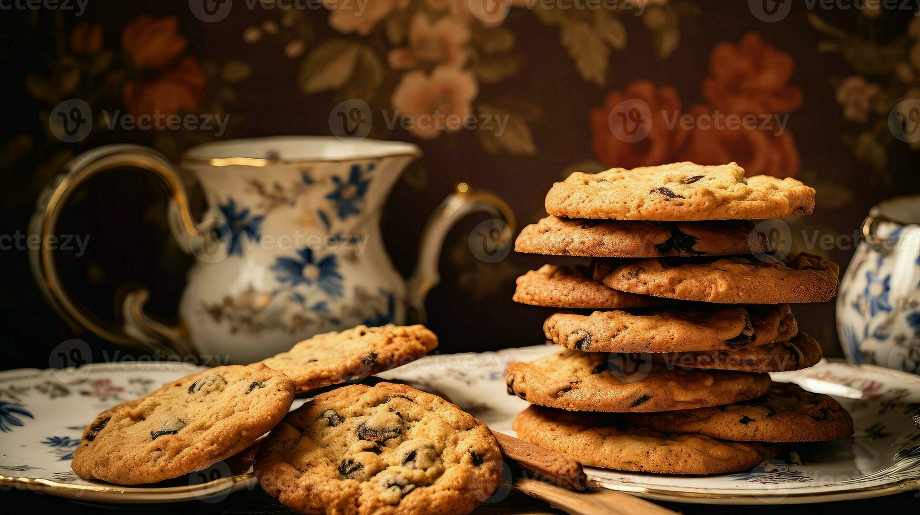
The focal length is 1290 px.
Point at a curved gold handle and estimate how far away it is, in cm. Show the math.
Location: (134, 301)
Opposite edges: (98, 148), (116, 343)
Span in the image = sqrt((116 - 98)^2 + (343 - 148)^2) = 196 px
Physical span: about 6.8 cm
Depth = focal length * physical span / span in the image = 1290 * 6.8 / 196 = 44.8 cm
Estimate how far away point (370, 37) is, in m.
0.504
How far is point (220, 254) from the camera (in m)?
0.453
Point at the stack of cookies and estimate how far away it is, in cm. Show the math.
Location: (673, 323)
Opposite edges: (650, 168), (695, 472)
Span in the image = sqrt((695 - 650)^2 + (472 - 168)^2) = 307 px
Physical span: about 8.6 cm
Depth = focal length * physical span / span in the image = 1290 * 8.6 / 307 = 36.1 cm
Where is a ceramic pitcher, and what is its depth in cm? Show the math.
Location: (270, 244)
Opposite edges: (34, 262), (513, 222)
Span in the image = sqrt((513 - 34)^2 + (262 - 222)^2) = 481 px
Physical span: about 16.7 cm
Depth = focal length * physical span / span in the image = 1290 * 16.7 / 481 = 44.8 cm
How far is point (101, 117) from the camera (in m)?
0.495
